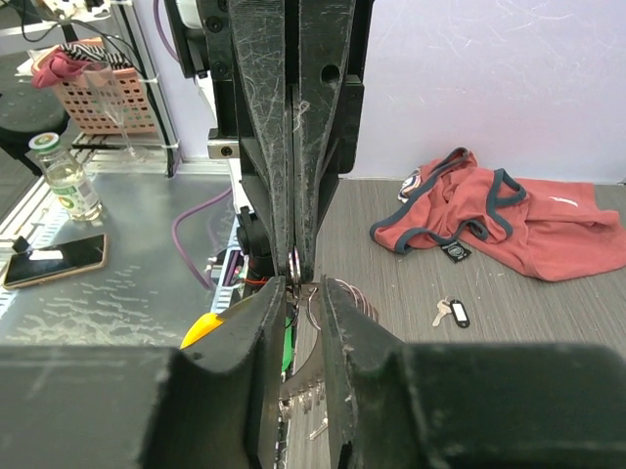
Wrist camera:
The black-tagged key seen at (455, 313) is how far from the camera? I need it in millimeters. 585mm.
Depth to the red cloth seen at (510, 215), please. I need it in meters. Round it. 0.70m.
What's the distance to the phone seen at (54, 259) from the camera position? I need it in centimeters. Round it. 67cm.
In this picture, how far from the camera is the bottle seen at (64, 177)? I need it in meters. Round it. 0.68m.
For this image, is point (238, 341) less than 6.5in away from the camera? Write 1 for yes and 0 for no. 1
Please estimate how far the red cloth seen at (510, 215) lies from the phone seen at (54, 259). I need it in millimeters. 820mm.
